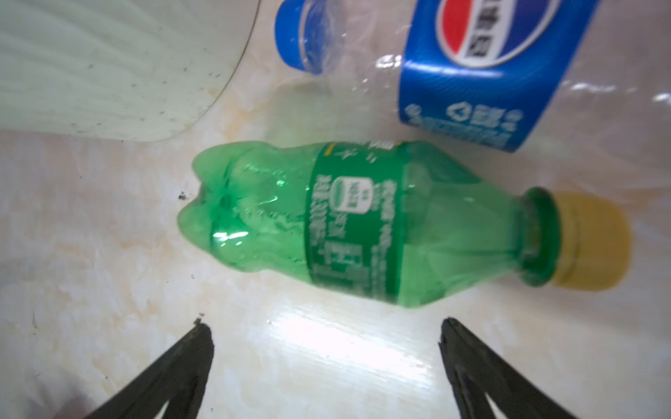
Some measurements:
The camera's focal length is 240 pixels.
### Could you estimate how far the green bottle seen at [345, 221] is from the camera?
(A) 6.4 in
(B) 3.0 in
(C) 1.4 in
B

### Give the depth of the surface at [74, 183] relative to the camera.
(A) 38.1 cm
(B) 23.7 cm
B

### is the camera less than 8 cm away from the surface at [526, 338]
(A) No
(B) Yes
A

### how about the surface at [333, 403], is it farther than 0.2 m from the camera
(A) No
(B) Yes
A

